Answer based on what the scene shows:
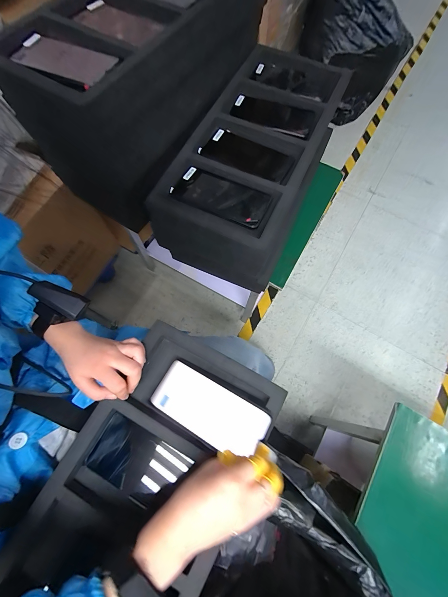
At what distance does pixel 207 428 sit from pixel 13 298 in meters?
0.315

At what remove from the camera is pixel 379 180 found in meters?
1.299

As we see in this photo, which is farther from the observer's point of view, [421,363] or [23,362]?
[421,363]

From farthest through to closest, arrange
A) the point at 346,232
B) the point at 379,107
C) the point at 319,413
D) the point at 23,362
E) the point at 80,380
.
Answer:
the point at 379,107 → the point at 346,232 → the point at 319,413 → the point at 23,362 → the point at 80,380

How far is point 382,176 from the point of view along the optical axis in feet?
4.258

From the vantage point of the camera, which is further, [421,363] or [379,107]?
[379,107]

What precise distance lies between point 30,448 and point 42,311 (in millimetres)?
194

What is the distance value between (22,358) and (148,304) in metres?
0.716

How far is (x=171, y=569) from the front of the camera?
0.785 ft

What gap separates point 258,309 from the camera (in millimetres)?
1063

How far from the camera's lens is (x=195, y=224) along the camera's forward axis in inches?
16.45

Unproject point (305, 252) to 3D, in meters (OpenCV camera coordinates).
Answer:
(0.371, -0.207, 1.177)

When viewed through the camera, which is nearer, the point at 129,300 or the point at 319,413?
the point at 319,413

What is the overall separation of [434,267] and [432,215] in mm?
280

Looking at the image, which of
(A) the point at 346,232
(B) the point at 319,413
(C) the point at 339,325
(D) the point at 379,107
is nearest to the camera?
(B) the point at 319,413

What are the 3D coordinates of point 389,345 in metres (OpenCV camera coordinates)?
(0.664, 0.188, 1.042)

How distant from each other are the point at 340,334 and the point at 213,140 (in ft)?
2.829

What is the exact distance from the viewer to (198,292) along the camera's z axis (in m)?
1.112

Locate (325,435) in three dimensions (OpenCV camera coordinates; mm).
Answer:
(328, 447, 843)

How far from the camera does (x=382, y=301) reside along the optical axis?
1.084 metres

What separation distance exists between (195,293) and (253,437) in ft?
2.695

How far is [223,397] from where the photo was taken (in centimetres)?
36.2

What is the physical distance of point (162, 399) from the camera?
36.9 cm
